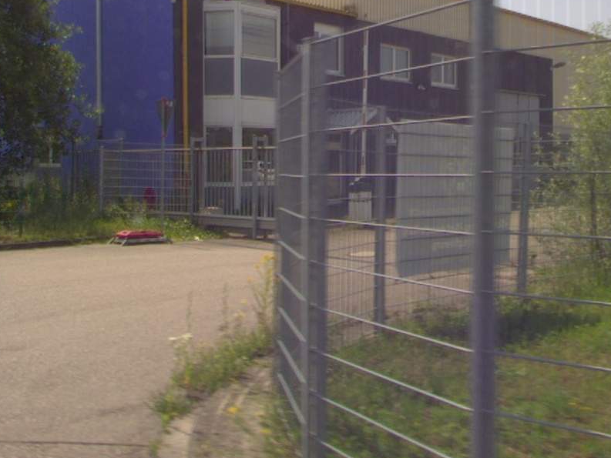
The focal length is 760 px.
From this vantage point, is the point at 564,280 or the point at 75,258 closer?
the point at 564,280

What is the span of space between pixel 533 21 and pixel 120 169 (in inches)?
916

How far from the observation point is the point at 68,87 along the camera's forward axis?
2088cm

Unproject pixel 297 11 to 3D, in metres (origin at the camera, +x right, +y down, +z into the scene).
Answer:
(-0.26, -6.77, 24.19)

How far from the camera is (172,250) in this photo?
14821 mm

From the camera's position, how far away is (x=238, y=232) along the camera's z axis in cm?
1872

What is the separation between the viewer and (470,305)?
808 centimetres

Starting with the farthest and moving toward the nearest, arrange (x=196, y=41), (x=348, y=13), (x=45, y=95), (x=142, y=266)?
1. (x=348, y=13)
2. (x=196, y=41)
3. (x=45, y=95)
4. (x=142, y=266)

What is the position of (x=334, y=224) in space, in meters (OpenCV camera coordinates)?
(0.15, -0.03, 3.72)

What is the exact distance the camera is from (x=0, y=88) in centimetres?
1920

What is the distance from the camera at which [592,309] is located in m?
8.32

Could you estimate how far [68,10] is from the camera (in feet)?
82.3

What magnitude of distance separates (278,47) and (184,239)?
7798mm

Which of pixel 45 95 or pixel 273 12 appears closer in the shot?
pixel 45 95

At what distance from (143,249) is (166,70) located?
793 centimetres

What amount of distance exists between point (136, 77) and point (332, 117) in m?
20.1

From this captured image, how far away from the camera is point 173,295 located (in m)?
9.62

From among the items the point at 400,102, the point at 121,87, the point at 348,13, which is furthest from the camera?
the point at 400,102

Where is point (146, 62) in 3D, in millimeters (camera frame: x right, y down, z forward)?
(-4552, -4647, 22075)

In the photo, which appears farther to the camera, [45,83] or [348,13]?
[348,13]

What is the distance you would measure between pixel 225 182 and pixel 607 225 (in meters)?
12.8

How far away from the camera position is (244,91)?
21.8 meters

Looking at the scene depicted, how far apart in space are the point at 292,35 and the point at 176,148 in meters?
5.66
